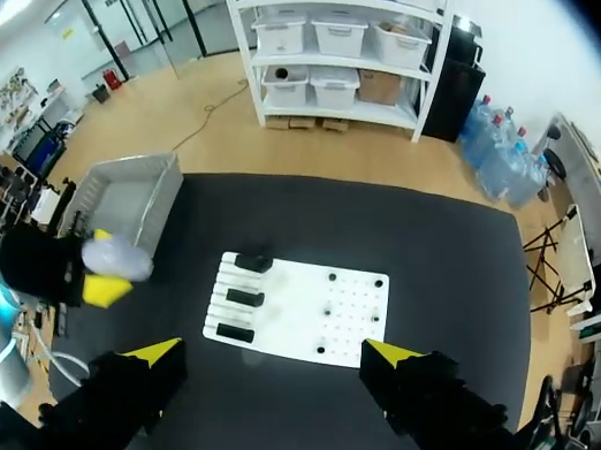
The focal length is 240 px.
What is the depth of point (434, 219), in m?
0.420
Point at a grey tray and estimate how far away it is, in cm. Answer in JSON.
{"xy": [134, 197], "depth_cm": 53.9}
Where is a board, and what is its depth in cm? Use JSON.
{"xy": [349, 302], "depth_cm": 37.9}
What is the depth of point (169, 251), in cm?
46.3
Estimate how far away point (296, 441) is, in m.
0.311
